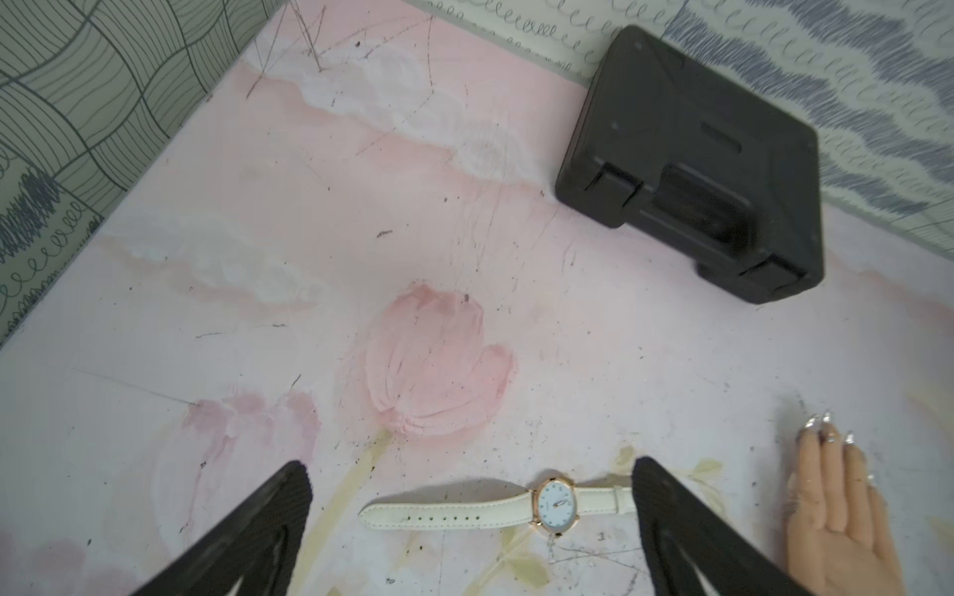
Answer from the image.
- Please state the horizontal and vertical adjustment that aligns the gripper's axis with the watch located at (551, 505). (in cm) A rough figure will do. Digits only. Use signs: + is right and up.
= 6, -14
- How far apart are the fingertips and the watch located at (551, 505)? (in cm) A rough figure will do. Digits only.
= 17
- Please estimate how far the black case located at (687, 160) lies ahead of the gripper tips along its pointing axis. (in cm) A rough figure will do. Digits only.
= 24
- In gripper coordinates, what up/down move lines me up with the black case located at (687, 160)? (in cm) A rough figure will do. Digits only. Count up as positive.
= 5
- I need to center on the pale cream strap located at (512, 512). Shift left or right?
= right
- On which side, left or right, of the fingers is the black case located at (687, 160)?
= right
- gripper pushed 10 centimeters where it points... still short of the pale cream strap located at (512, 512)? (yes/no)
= No
